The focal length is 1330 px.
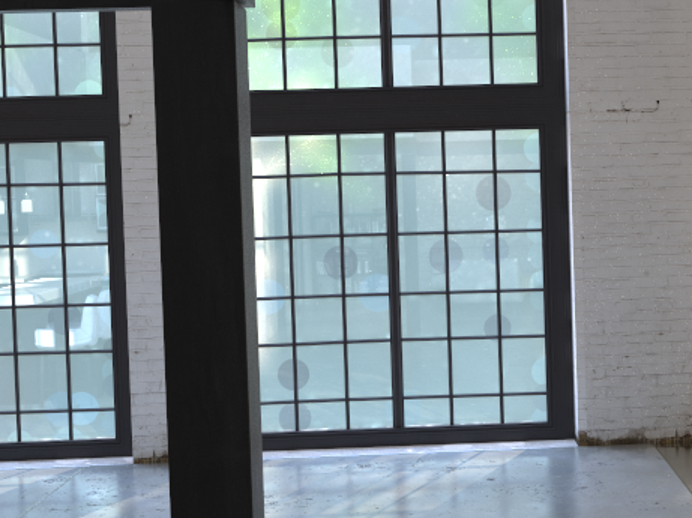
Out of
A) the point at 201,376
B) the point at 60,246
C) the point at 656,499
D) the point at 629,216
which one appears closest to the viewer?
the point at 201,376

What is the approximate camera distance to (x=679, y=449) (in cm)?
874

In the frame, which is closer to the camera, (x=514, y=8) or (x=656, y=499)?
(x=656, y=499)

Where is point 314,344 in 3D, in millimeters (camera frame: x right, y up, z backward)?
(-214, -599, -9463)

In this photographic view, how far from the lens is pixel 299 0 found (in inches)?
368

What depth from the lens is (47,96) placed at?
9469 millimetres

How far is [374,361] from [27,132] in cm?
286

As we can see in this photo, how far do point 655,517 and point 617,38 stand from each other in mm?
3424

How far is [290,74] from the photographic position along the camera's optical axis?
9381 millimetres

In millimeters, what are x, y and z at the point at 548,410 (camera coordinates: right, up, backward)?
(1426, -1071, -9323)

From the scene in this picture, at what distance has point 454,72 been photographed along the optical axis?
9292mm

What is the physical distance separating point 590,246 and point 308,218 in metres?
1.99

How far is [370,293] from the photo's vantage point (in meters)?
9.42

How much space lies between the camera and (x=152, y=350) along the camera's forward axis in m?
9.23

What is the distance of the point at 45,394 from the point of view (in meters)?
9.63

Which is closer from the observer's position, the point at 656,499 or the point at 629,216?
the point at 656,499

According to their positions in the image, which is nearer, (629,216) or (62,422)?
(629,216)

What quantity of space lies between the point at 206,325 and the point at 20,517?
5701mm

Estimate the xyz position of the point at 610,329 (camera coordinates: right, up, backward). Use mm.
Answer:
(1803, -486, -8988)

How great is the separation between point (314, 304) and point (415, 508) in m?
2.27

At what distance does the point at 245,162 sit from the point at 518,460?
20.9ft

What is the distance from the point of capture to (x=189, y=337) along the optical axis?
2.63 metres

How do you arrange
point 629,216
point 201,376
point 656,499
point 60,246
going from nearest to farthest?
point 201,376 < point 656,499 < point 629,216 < point 60,246
